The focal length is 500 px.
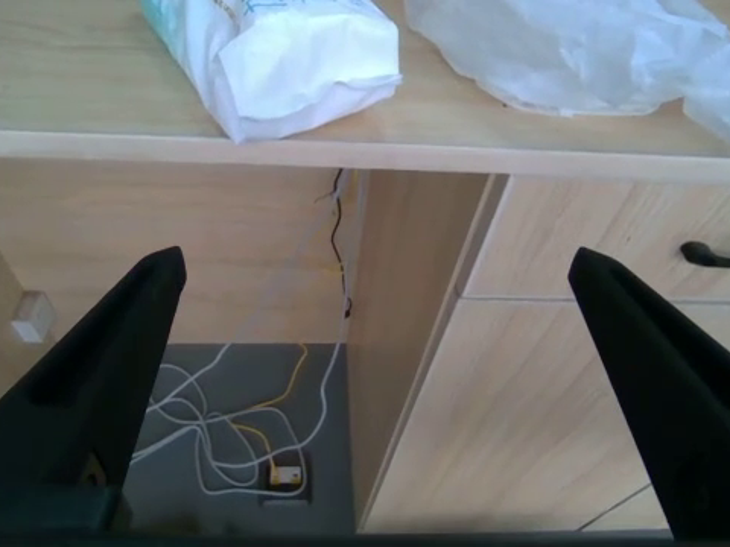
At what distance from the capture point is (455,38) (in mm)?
376

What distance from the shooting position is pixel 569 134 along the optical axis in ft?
1.134

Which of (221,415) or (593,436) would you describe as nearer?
(593,436)

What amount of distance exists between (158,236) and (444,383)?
71.6 cm

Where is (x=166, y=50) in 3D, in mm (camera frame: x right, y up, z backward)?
(-144, 162, -362)

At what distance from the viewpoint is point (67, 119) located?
0.991 ft

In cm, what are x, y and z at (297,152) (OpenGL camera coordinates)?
(-4.0, 7.3, -30.4)

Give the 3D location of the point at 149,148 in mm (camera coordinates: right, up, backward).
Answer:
(-129, 76, -299)

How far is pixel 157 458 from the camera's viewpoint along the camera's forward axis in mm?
1121

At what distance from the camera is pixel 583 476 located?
795 millimetres

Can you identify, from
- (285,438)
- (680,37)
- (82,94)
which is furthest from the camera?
(285,438)

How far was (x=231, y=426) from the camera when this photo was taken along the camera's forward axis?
1175 mm

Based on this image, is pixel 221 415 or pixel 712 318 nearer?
pixel 712 318

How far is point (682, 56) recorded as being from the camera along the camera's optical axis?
0.924ft

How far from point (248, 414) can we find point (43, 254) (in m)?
0.570

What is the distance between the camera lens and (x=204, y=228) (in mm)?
1003

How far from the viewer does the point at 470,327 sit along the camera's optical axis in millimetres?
463

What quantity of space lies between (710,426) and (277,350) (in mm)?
1268

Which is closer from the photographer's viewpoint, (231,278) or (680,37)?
(680,37)

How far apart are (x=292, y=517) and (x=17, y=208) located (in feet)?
2.722

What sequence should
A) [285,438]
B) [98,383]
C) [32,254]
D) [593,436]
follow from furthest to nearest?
[285,438]
[32,254]
[593,436]
[98,383]

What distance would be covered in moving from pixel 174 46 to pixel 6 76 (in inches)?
4.54

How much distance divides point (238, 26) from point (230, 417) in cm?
106.4
